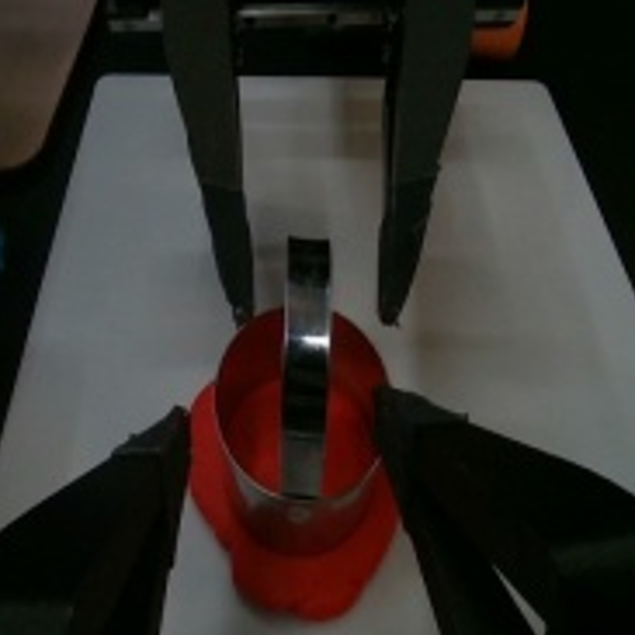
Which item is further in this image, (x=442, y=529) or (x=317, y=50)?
(x=317, y=50)

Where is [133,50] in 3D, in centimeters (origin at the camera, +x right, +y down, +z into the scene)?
(-11.4, -12.4, 32.9)

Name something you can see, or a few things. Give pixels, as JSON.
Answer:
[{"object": "cutter", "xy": [300, 445]}]

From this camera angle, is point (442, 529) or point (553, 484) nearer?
point (553, 484)

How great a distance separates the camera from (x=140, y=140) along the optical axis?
0.282m

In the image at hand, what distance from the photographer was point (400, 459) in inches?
5.12

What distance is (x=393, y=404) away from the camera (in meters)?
0.134

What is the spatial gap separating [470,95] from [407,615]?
0.754 ft

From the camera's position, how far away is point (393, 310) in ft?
0.607

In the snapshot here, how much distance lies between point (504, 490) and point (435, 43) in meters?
0.106

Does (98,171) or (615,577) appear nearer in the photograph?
(615,577)

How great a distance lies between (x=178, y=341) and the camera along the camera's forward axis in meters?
0.220

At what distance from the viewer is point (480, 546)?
94 millimetres

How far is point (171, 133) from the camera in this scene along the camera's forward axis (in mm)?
286

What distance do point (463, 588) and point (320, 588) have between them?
6.8 cm

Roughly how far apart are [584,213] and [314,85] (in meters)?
0.152

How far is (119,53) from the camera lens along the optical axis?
1.071 feet

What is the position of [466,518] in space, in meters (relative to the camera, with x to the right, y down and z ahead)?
(0.027, 0.027, 0.099)
